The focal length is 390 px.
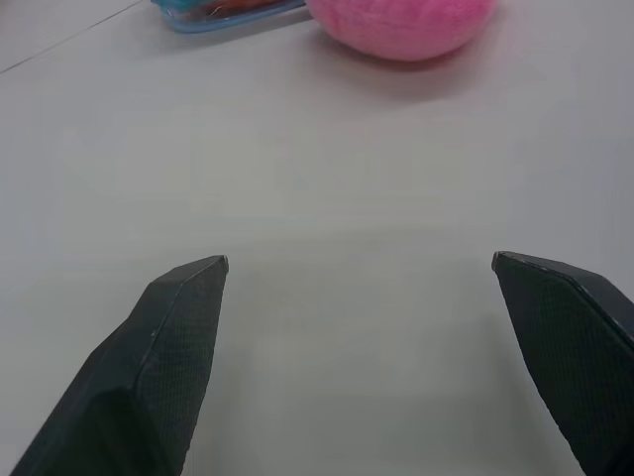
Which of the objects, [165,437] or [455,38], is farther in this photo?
[455,38]

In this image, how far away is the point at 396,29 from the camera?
0.546ft

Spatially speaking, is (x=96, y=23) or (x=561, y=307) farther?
(x=96, y=23)

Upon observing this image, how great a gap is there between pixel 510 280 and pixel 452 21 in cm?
12.5

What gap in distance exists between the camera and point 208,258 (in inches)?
3.76

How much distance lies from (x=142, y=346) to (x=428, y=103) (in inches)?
5.80

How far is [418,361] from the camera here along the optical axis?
9.2cm

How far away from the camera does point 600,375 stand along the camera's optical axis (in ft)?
0.21

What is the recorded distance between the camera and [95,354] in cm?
6.1

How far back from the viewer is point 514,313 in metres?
0.09

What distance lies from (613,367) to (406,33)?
15.2 cm

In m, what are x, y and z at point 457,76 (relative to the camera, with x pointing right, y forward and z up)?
(0.062, 0.170, 0.072)

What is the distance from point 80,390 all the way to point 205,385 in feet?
0.09

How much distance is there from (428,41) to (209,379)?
0.16 metres

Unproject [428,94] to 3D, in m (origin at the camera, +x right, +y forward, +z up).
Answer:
(0.048, 0.166, 0.062)

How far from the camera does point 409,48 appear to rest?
173 mm

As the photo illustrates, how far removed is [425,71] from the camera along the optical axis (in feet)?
0.58

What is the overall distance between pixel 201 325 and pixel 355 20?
152 millimetres

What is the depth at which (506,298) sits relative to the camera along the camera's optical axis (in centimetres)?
9.1

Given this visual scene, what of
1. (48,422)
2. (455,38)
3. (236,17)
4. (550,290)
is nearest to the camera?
(48,422)

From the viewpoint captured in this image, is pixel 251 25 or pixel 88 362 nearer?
pixel 88 362

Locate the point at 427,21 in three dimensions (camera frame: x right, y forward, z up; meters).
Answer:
(0.046, 0.162, 0.092)

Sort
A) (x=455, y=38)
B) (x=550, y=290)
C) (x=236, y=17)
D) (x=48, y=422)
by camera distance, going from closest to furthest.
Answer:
1. (x=48, y=422)
2. (x=550, y=290)
3. (x=455, y=38)
4. (x=236, y=17)
